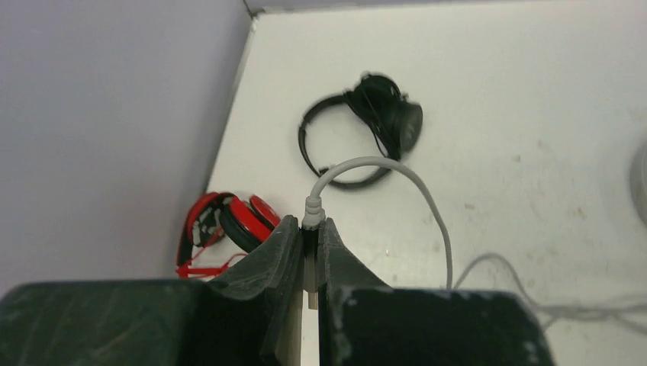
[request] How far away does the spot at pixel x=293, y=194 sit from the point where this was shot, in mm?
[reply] 497 mm
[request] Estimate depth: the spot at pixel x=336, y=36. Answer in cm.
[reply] 58.4 cm
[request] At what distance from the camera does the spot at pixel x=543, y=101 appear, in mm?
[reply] 456 mm
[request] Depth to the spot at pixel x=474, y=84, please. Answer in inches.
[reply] 19.3 in
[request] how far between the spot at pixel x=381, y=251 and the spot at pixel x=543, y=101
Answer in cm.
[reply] 31.0 cm
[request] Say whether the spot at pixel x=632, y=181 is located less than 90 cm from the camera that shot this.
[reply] Yes
